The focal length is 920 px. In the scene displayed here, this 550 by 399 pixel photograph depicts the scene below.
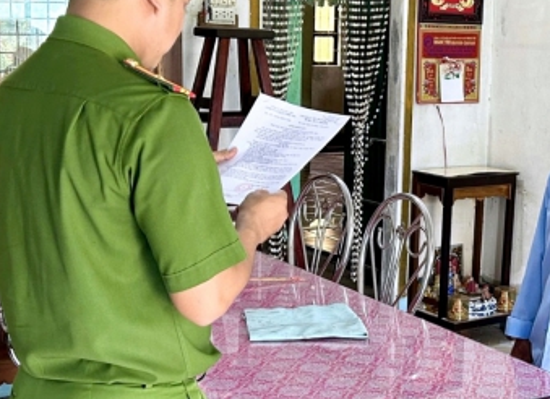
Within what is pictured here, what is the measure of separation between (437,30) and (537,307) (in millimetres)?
3120

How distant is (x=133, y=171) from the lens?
1.12 m

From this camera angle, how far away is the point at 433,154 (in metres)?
5.29

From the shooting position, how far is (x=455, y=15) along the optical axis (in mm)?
5208

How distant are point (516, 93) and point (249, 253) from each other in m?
4.27

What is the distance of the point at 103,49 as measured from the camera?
3.93 ft

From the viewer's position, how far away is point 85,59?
1191 mm

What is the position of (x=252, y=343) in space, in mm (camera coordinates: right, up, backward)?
(-52, -326, -2086)

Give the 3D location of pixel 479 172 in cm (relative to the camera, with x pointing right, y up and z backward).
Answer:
(112, 15, -505)

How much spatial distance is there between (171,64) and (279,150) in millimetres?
1993

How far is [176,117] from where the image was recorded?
1128mm

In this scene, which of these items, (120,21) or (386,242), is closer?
(120,21)

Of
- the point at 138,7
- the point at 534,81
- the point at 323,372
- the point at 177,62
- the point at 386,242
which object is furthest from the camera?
the point at 534,81

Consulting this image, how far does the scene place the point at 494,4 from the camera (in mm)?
5340

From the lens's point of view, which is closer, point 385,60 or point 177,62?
point 177,62

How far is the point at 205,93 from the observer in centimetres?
448

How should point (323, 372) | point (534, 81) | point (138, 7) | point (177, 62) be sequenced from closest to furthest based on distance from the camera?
point (138, 7) → point (323, 372) → point (177, 62) → point (534, 81)

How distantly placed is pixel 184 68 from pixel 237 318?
2.38 m

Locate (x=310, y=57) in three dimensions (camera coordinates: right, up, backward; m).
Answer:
(0.43, 1.71, -11.20)

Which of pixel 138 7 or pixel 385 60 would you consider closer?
pixel 138 7

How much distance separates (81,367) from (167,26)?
1.54 feet

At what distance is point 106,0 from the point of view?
121cm

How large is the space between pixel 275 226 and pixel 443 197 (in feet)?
12.2
